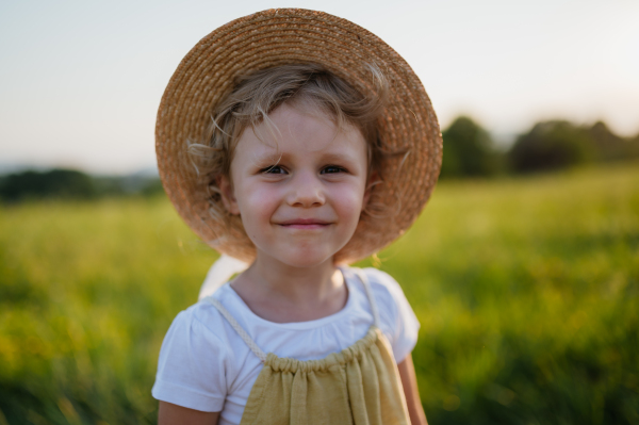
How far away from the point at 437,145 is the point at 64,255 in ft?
14.2

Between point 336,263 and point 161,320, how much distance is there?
1919 millimetres

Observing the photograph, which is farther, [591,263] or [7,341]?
[591,263]

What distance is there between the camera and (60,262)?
13.8 feet

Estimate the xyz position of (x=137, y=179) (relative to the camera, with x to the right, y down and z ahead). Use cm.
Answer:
(-449, -82, 1005)

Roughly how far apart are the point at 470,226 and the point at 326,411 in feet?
15.2

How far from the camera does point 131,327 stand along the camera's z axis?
2973mm

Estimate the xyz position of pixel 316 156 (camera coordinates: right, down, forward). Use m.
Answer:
(-0.01, -0.18, 1.30)

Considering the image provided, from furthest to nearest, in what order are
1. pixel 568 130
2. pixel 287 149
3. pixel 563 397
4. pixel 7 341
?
pixel 568 130, pixel 7 341, pixel 563 397, pixel 287 149

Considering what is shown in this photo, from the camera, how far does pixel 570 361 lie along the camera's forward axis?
2461 mm

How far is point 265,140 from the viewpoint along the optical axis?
132cm

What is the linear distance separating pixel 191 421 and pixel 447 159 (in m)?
22.5

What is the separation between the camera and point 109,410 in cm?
216

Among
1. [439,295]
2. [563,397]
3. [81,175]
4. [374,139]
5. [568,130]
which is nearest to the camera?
[374,139]

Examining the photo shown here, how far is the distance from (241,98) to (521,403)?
2145mm

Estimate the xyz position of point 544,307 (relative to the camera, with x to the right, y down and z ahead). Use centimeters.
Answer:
(164, 69, 296)

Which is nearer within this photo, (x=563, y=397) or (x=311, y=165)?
(x=311, y=165)

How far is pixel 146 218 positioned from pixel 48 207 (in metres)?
1.85

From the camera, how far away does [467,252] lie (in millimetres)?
4406

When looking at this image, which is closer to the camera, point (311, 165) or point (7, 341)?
point (311, 165)

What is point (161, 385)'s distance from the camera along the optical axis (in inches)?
48.2

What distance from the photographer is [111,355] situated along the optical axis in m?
2.52

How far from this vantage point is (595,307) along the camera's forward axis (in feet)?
9.29
